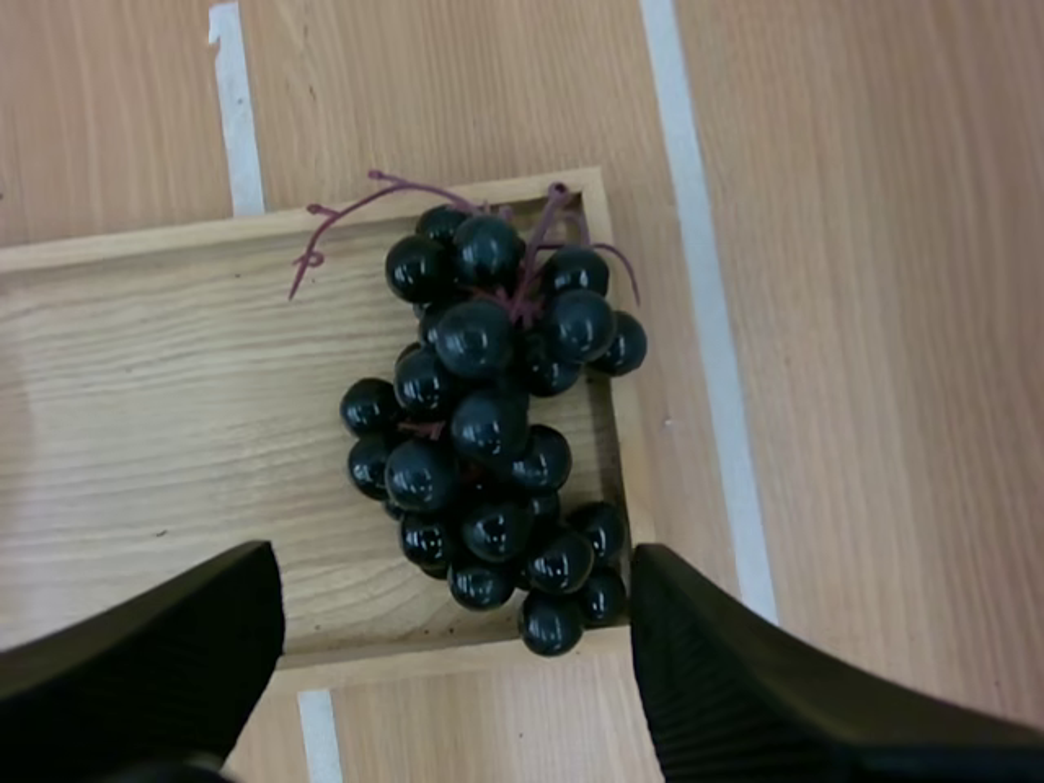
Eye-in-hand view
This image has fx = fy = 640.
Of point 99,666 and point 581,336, point 581,336 is lower.
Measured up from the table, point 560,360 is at 2.0 inches.
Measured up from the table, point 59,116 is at 0.0 inches.
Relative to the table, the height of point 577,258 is 1.9 inches.
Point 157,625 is 6.1 inches above the table.
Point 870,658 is 0.0 inches above the table.
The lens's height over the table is 9.2 inches.
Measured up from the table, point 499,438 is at 2.6 inches.
